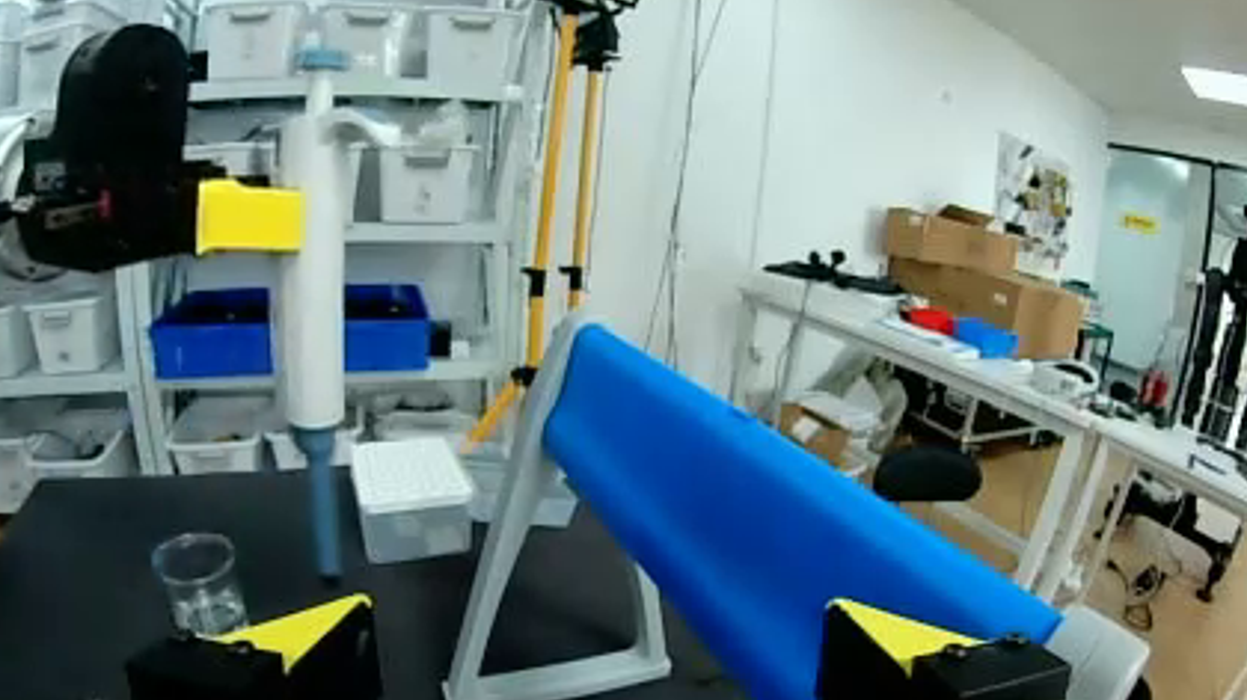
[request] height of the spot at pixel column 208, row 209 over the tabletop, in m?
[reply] 0.330
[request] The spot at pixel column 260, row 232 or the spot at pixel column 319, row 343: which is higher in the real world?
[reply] spot at pixel column 260, row 232
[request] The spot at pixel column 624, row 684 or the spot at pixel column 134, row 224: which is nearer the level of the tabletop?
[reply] spot at pixel column 624, row 684
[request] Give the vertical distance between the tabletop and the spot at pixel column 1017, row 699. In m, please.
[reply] 0.291
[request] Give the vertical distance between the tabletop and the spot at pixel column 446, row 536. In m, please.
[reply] 0.018
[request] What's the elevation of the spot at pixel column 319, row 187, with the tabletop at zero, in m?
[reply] 0.335
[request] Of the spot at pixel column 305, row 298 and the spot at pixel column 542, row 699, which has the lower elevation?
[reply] spot at pixel column 542, row 699
